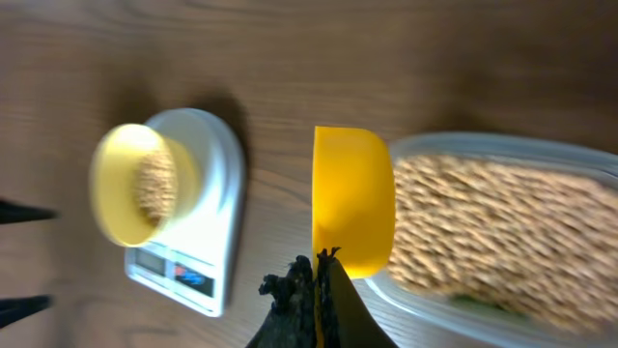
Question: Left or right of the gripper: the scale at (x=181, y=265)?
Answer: left

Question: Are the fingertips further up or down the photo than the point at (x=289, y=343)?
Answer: up

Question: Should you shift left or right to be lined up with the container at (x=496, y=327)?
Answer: right

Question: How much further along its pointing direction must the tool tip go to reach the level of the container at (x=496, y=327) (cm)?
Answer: 6.0

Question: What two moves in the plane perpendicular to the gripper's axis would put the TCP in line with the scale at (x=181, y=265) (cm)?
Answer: left by 14.4, then down by 17.4

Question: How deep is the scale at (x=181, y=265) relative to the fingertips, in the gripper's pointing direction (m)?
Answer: 0.208

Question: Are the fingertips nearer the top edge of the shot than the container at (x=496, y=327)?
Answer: yes

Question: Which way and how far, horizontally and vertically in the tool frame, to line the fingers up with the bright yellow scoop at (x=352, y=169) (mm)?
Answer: right by 17, then up by 24

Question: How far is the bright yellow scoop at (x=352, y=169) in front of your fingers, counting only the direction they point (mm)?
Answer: 33

